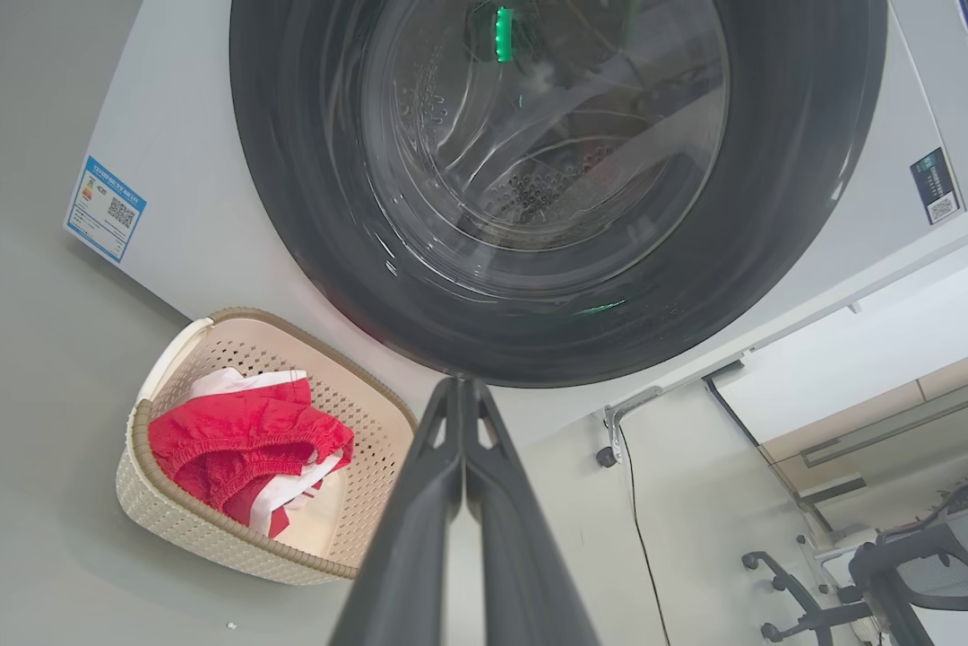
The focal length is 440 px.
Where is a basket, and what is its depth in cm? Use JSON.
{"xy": [244, 339], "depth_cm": 46.1}
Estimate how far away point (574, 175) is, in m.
0.398
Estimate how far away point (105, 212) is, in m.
0.446
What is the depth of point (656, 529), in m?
1.235
